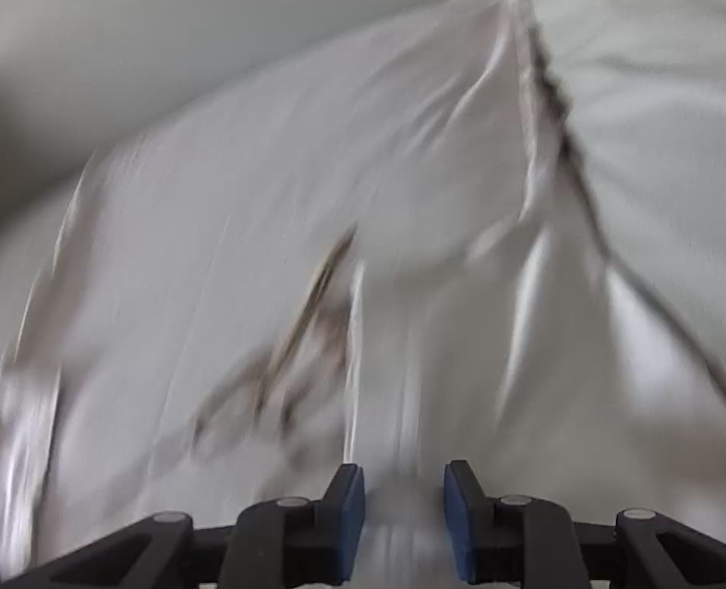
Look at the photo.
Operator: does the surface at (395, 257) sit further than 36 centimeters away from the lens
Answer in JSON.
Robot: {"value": false}
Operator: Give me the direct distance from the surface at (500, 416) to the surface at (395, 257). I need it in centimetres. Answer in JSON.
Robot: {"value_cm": 9.9}
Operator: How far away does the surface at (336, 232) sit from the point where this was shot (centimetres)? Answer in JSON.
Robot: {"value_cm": 28.4}
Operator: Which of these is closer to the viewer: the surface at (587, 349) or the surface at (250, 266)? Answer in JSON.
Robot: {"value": "surface at (587, 349)"}
